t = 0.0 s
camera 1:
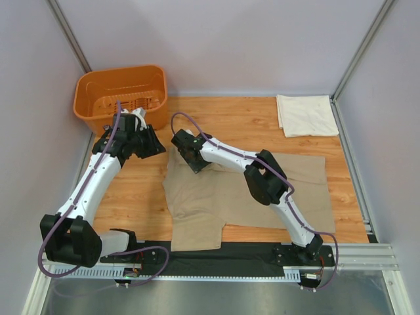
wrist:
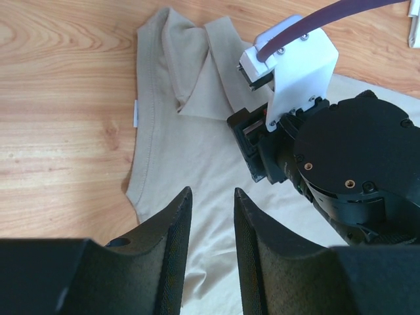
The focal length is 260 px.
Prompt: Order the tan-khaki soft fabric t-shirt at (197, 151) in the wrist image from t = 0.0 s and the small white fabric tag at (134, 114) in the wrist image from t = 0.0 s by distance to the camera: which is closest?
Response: small white fabric tag

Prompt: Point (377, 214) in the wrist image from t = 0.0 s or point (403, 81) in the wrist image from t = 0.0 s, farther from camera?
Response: point (403, 81) in the wrist image from t = 0.0 s

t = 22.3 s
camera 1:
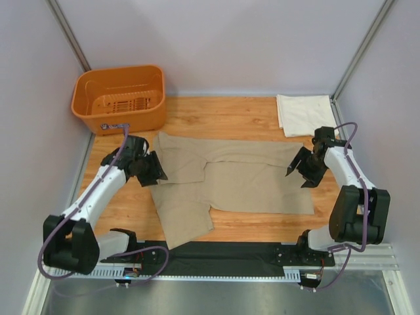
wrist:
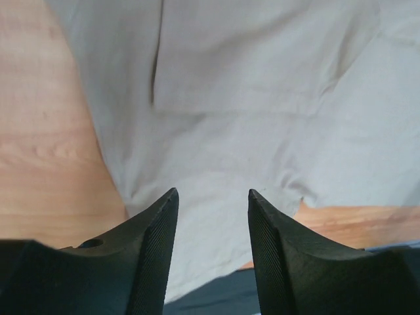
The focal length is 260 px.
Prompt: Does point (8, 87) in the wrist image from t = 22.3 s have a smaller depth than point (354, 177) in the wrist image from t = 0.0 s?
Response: no

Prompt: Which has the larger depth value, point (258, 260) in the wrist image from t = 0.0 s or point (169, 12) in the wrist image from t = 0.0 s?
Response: point (169, 12) in the wrist image from t = 0.0 s

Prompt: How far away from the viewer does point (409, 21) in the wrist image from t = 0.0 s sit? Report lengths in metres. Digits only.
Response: 0.478

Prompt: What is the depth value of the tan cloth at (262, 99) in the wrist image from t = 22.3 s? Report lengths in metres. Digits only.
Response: 0.233

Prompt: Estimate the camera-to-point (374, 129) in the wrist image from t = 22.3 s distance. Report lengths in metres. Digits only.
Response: 0.321

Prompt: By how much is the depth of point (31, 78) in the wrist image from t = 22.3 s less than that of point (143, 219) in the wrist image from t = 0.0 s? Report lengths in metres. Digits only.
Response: 0.149

